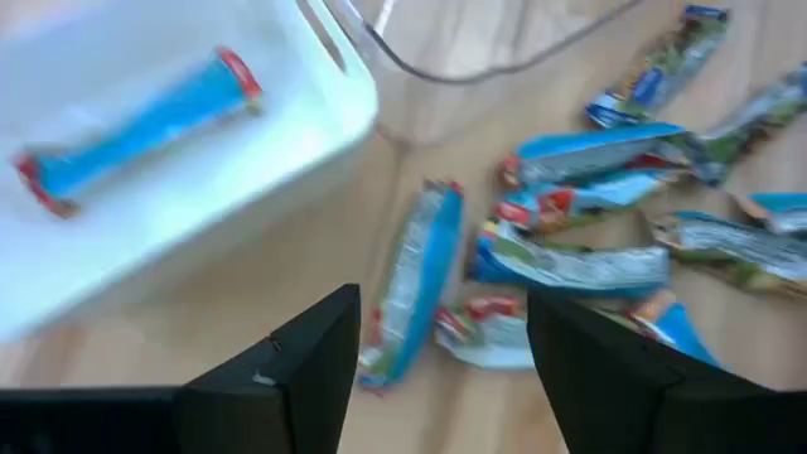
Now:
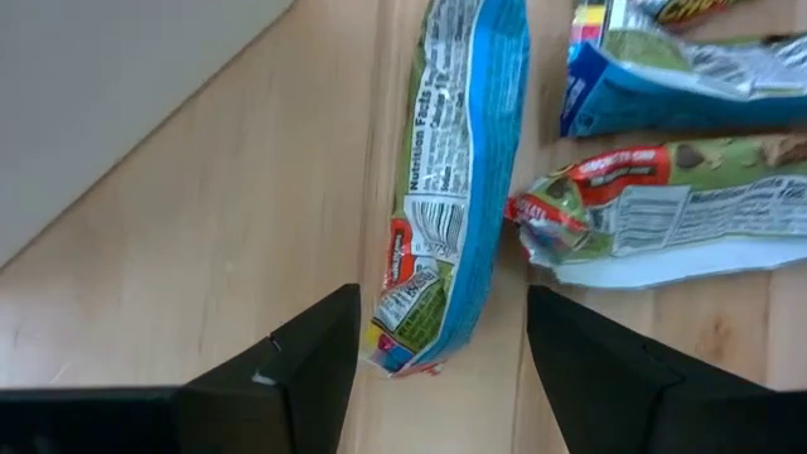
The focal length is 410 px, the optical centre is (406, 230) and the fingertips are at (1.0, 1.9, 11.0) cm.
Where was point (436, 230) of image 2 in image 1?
[396, 319]
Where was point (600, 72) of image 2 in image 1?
[488, 256]
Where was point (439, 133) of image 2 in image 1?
[405, 269]
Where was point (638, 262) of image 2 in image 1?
[498, 354]
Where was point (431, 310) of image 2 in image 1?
[388, 360]
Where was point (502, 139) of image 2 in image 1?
[436, 279]
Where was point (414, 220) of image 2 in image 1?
[387, 312]
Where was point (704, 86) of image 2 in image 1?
[534, 275]
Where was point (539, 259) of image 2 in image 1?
[444, 343]
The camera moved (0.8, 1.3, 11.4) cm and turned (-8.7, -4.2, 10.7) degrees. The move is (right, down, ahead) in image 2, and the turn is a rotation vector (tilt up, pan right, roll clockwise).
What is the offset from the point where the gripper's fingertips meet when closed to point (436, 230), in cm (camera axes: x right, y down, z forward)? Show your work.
Match in image 1: (396, 319)
Lens distortion: small
Without the rotation = (396, 319) rotated by (8.7, 4.2, -10.7) degrees = (437, 253)
Parallax in y = 253 - 230 = 23 px
Pixels from centre = 253 - 230 = 23 px
Depth = (focal length * move down - pixels from centre * move ahead) / parallax = (410 * 1.3 - 23 * 11.4) / 23 = (533 - 262.2) / 23 = 270.8 / 23 = 11.8 cm
Right of the camera = (x - centre x) * depth / focal length = (436 - 406) * 11.8 / 410 = 0.9 cm
Down from the camera = (y - centre y) * depth / focal length = (230 - 230) * 11.8 / 410 = 0.0 cm
Offset = (right, down, depth) - fingertips = (0.9, 0.0, 11.8) - (1.0, 1.9, 11.0) = (-0.1, -1.9, 0.8) cm
Would closing now pinch that exact spot? maybe
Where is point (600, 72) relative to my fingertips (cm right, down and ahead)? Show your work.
Match in image 1: (488, 256)
Lens distortion: small
Without the rotation = (488, 256) rotated by (8.7, 4.2, -10.7) degrees = (518, 175)
Parallax in y = 175 - 72 = 103 px
Pixels from centre = 175 - 230 = -55 px
Depth = (focal length * move down - pixels from centre * move ahead) / parallax = (410 * 1.3 - (-55) * 11.4) / 103 = (533 - (-627)) / 103 = 1160 / 103 = 11.3 cm
Right of the camera = (x - centre x) * depth / focal length = (600 - 406) * 11.3 / 410 = 5.3 cm
Down from the camera = (y - centre y) * depth / focal length = (72 - 230) * 11.3 / 410 = -4.4 cm
Offset = (right, down, depth) - fingertips = (5.3, -4.4, 11.3) - (1.0, 1.9, 11.0) = (4.3, -6.3, 0.3) cm
Would closing now pinch that exact spot? no
